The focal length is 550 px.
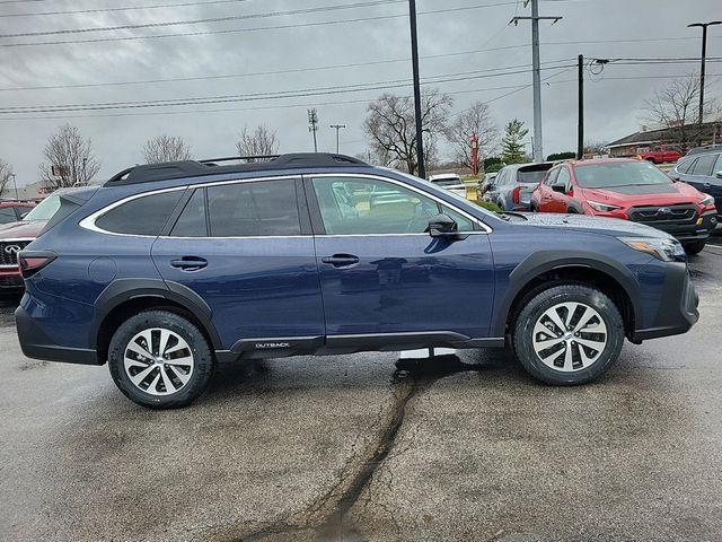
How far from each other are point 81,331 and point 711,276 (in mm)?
7978

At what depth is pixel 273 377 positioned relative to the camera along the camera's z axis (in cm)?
480

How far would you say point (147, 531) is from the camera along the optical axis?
270 centimetres

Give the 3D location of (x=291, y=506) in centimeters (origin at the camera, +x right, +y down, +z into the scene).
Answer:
(-36, 122, 283)

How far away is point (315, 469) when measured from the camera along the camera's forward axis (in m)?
3.18

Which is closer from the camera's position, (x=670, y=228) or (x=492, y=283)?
(x=492, y=283)

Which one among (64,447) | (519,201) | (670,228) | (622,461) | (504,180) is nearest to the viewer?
(622,461)

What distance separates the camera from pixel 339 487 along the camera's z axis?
117 inches

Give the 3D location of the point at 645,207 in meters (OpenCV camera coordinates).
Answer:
(4.21, -0.94, 8.05)

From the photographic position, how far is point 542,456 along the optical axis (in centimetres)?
316

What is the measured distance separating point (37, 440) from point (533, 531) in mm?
3312

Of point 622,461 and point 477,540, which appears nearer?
point 477,540

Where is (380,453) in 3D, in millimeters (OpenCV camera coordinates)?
(120, 1109, 3320)

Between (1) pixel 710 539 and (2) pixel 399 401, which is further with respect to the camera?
(2) pixel 399 401

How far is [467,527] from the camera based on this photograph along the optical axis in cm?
257

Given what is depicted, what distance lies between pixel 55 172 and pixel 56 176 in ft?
3.67

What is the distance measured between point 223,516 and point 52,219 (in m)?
2.82

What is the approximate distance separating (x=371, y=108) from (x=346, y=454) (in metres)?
60.7

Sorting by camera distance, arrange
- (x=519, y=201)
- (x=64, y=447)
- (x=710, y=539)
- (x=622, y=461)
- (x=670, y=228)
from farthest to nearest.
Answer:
(x=519, y=201) → (x=670, y=228) → (x=64, y=447) → (x=622, y=461) → (x=710, y=539)

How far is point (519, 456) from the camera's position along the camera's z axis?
3.18 meters

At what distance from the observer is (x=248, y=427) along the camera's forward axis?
12.5 ft

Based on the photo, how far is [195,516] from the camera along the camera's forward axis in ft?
9.17

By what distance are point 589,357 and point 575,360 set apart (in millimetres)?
99
